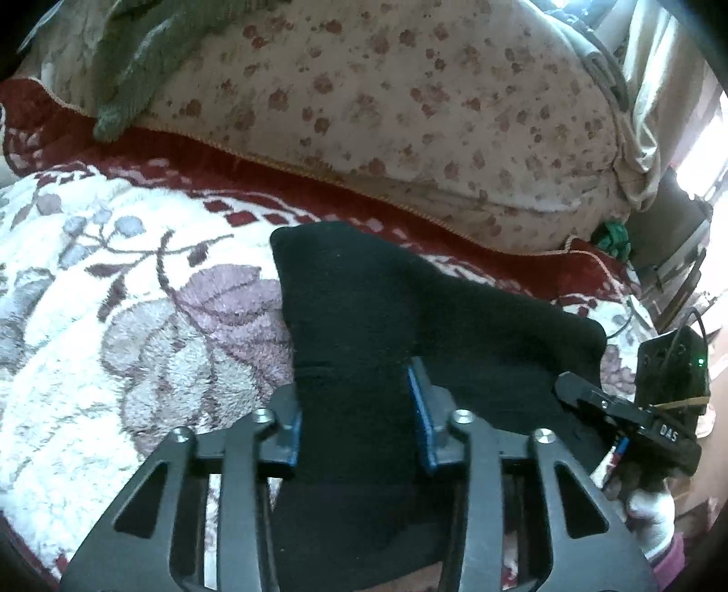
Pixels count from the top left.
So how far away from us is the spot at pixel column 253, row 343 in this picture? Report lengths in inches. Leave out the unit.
5.9
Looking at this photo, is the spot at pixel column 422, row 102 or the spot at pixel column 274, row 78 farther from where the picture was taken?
spot at pixel column 422, row 102
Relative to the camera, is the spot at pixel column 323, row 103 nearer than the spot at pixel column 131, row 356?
no
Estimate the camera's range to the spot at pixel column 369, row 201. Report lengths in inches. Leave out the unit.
13.9
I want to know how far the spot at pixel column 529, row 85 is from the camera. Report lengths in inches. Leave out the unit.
13.0
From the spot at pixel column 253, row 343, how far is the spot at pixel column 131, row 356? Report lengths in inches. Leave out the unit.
2.9
